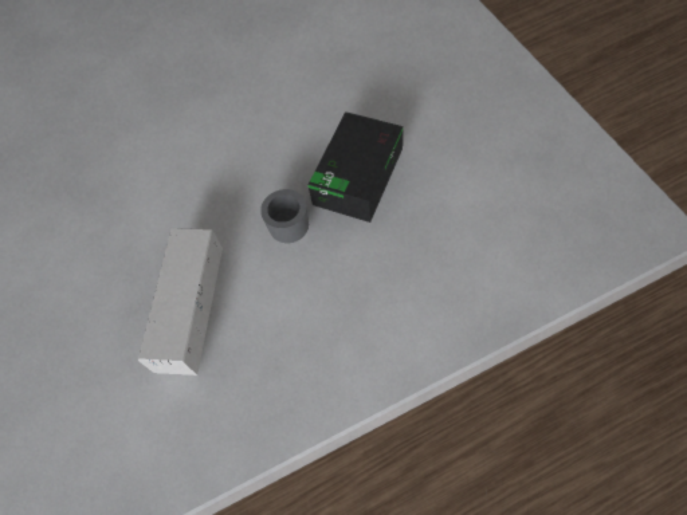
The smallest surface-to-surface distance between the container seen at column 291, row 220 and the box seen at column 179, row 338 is 3.3 cm.
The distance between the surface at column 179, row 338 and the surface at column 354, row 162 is 16.1 cm.
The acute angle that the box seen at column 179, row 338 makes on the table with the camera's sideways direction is 86 degrees.
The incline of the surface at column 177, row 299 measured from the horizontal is 0 degrees.
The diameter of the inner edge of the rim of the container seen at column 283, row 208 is 2.2 cm.
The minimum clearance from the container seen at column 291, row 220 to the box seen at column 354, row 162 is 0.7 cm.
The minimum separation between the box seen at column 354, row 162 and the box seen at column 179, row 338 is 6.9 cm.
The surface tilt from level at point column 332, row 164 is 0 degrees.
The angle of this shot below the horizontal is 62 degrees.
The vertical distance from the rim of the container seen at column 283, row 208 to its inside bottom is 1.7 cm.
